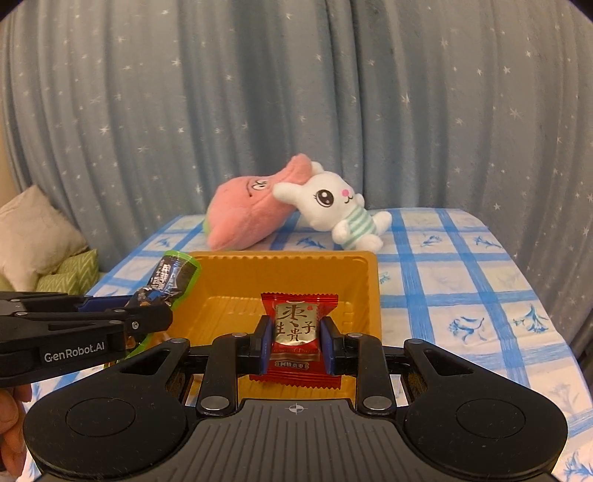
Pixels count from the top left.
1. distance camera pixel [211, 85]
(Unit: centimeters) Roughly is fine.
~57 cm
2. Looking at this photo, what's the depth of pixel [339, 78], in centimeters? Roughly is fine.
~51 cm
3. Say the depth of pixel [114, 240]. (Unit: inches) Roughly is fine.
~38 in
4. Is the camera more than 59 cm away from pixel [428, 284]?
no
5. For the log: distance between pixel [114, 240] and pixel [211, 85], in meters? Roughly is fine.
~0.75 m
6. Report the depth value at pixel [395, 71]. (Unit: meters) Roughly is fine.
~0.45 m
